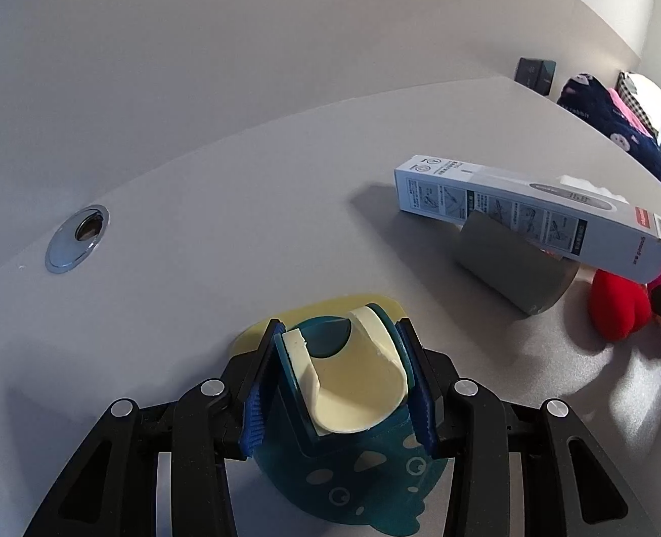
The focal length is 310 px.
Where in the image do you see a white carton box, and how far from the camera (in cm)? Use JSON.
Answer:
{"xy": [532, 210], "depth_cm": 12.0}

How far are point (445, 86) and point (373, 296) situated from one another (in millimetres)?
319

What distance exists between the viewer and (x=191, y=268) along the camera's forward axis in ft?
0.513

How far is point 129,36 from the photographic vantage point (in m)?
0.129

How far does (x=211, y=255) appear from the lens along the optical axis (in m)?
0.161

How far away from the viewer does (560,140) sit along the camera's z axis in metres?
0.254

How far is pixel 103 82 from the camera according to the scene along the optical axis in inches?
5.51

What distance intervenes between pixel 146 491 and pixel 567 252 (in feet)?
0.587

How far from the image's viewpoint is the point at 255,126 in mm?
245

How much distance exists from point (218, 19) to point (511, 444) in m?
0.272

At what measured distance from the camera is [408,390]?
8.2 cm

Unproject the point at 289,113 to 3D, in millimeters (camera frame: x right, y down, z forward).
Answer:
(-38, -139, 255)

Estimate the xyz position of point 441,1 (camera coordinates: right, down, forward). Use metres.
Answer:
(0.118, -0.290, 0.229)

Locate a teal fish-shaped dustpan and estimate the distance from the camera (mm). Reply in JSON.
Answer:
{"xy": [355, 448], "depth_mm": 97}

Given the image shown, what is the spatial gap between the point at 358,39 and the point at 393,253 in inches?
8.40

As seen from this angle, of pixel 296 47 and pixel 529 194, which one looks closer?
pixel 529 194

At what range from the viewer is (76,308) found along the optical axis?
0.139 m

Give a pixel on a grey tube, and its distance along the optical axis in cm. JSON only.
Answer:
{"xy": [512, 261], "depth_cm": 13.2}

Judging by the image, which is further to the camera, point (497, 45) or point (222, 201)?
point (497, 45)

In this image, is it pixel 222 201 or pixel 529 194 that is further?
pixel 222 201

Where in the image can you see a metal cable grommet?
(77, 238)
